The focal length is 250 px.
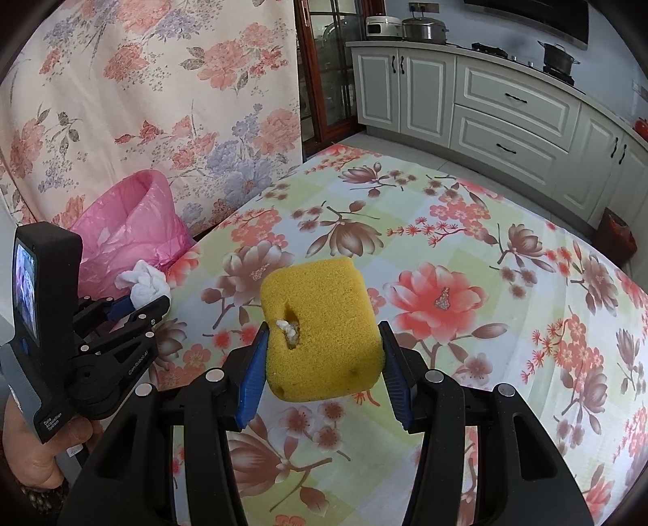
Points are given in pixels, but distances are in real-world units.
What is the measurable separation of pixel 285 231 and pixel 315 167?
13.1 cm

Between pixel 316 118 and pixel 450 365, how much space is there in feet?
6.34

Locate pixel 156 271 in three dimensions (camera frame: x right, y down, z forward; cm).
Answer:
(-17.4, 0.5, 21.5)

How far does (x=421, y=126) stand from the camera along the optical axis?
4.535 feet

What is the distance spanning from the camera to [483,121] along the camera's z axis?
3.402ft

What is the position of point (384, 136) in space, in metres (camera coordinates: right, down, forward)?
(0.444, -0.997, 1.677)

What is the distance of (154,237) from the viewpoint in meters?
0.24

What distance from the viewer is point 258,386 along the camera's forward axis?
3.49 inches

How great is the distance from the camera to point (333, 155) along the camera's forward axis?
0.35 m

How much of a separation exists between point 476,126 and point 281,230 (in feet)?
4.84

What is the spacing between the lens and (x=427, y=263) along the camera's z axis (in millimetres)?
209

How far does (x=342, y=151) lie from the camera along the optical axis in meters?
0.36

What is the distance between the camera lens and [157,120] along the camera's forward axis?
12.32 inches

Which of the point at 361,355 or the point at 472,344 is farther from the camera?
the point at 472,344

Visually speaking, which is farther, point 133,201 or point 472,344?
point 133,201

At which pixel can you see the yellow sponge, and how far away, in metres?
(320, 324), 0.109 metres

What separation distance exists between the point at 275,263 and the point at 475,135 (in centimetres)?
152.1

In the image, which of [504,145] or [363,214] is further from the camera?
[504,145]
